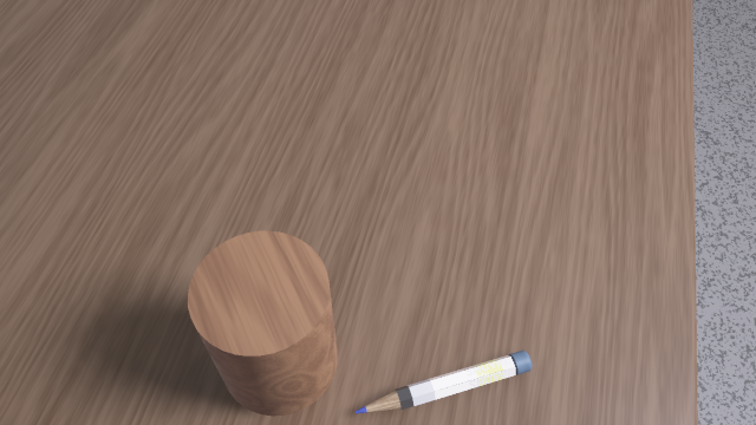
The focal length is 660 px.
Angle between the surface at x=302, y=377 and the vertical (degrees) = 0
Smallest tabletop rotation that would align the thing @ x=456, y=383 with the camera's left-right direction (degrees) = 17
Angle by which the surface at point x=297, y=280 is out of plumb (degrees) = 90
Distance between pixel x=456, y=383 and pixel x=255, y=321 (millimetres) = 111
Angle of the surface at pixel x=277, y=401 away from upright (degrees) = 0
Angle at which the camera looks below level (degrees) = 55
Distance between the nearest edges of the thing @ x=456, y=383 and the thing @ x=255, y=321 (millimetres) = 19
